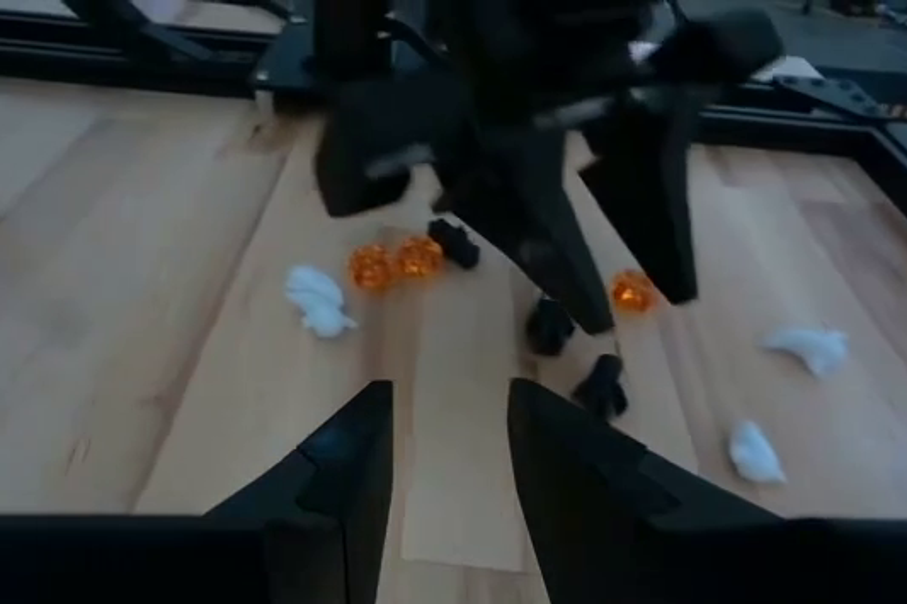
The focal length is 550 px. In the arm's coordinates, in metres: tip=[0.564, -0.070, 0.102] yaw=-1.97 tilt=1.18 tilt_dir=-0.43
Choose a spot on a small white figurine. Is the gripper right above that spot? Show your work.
Small white figurine: at (313, 291)
Where the gripper would land: (406, 589)
Gap right in the image ~ -0.042 m
Gap up in the image ~ 0.126 m
Image right, in the arm's axes = (cos(yaw), sin(yaw)) = (cos(-1.97), sin(-1.97)) = (-0.389, -0.921)
Image up, in the arm's axes = (-sin(yaw), cos(yaw)) = (0.921, -0.389)
Move = gap right * image right + gap up * image up = -0.042 * (-0.389, -0.921) + 0.126 * (0.921, -0.389) = (0.132, -0.010) m
New position = tip + move = (0.564, -0.070) + (0.132, -0.010) = (0.696, -0.080) m
Length of the move = sqrt(0.132**2 + (-0.010)**2) = 0.132 m
Lined up (within 0.02 m)? 0.132 >= 0.02, so no
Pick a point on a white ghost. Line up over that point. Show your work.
White ghost: at (752, 451)
Where the gripper would land: (406, 589)
Gap right in the image ~ 0.134 m
Gap up in the image ~ 0.049 m
Image right, in the arm's axes = (cos(yaw), sin(yaw)) = (cos(-1.97), sin(-1.97)) = (-0.389, -0.921)
Image up, in the arm's axes = (-sin(yaw), cos(yaw)) = (0.921, -0.389)
Move = gap right * image right + gap up * image up = 0.134 * (-0.389, -0.921) + 0.049 * (0.921, -0.389) = (-0.007, -0.142) m
New position = tip + move = (0.564, -0.070) + (-0.007, -0.142) = (0.557, -0.212) m
Length of the move = sqrt((-0.007)**2 + (-0.142)**2) = 0.142 m
Lined up before the move (within 0.02 m)? 0.142 >= 0.02, so no
